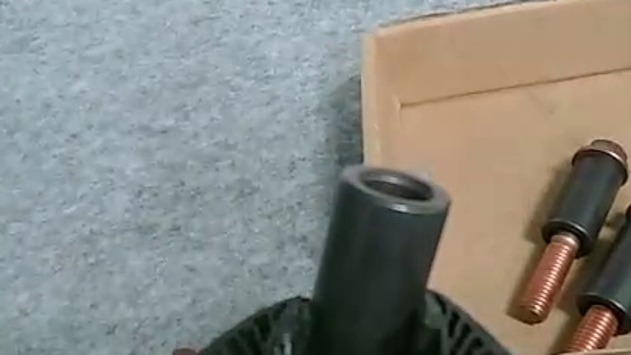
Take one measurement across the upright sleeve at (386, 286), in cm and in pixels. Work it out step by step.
Real size ≈ 1.9 cm
Endpoints: (318, 271), (425, 295)
Apparent size = √((425 − 318)² + (295 − 271)²) = 110 px
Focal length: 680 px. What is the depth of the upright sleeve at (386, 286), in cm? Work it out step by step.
Distance from the camera = focal length × real size / apparent size = 680 × 1.9 / 110 = 11.7 cm
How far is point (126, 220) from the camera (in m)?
0.286
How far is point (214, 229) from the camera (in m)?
0.275
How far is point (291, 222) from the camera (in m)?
0.271
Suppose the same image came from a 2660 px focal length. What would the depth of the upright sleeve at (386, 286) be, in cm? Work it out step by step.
Distance from the camera = focal length × real size / apparent size = 2660 × 1.9 / 110 = 45.9 cm
